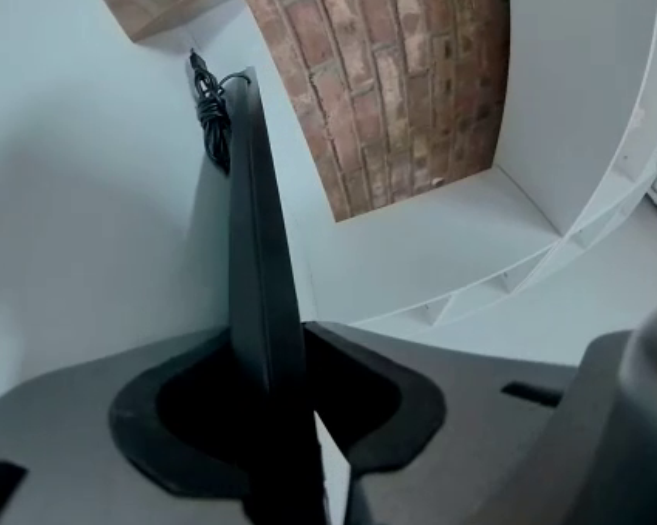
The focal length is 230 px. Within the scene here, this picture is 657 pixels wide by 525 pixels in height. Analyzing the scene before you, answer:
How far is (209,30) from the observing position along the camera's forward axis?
0.159 meters

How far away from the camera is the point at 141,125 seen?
0.299ft

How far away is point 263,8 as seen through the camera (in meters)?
0.208

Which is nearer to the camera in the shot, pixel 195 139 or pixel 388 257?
pixel 195 139

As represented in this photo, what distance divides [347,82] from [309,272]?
372mm

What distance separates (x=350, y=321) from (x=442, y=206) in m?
0.315

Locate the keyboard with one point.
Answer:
(257, 260)

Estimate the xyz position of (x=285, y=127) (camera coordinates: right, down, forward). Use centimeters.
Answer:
(-6.1, -20.9, 31.7)

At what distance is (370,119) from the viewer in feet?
1.385

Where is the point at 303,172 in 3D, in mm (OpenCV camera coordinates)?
(-41, -163, 402)

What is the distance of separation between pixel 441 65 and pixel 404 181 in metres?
0.294

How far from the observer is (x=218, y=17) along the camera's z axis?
0.156 m

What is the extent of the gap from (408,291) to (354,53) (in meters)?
0.428

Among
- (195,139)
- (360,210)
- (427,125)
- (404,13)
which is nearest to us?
(195,139)

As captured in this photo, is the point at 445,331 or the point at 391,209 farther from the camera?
the point at 445,331

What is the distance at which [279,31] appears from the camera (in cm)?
24.4

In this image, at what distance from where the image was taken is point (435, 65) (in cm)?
34.9

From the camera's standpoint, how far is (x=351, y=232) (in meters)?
0.520
